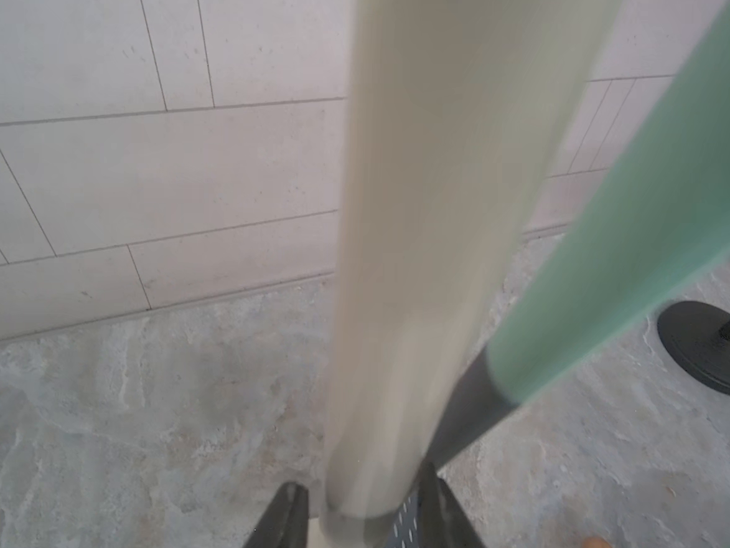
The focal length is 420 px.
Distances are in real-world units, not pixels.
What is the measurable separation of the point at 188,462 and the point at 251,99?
0.285 metres

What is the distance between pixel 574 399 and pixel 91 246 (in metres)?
0.482

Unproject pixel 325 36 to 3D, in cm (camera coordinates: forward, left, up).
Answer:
(33.5, 3.2, 18.2)

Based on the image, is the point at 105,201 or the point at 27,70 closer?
the point at 27,70

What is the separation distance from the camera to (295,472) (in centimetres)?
35.0

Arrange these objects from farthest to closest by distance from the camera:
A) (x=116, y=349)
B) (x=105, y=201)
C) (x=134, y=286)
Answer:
(x=134, y=286) → (x=116, y=349) → (x=105, y=201)

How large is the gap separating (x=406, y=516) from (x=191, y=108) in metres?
0.316

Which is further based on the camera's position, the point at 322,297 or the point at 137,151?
the point at 322,297

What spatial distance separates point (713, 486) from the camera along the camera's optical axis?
374mm

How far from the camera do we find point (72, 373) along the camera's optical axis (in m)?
0.387

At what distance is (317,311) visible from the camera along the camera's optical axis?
0.453m

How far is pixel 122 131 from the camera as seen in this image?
1.091 ft

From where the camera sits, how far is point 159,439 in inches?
14.05

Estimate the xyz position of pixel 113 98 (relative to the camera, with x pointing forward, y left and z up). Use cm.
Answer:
(31.4, 19.2, 12.6)

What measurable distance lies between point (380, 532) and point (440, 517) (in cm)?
1.4

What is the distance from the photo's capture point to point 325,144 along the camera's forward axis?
0.402 m

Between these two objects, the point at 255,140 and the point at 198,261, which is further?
the point at 198,261

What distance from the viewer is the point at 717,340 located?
0.463 meters

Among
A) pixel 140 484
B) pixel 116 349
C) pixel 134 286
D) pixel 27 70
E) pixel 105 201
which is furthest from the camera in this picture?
pixel 134 286

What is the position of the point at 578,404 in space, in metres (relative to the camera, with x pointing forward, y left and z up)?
(0.413, -0.209, -0.119)

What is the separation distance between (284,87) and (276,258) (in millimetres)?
186

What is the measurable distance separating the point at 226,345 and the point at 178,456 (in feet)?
0.333

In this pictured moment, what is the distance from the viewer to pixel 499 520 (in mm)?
341
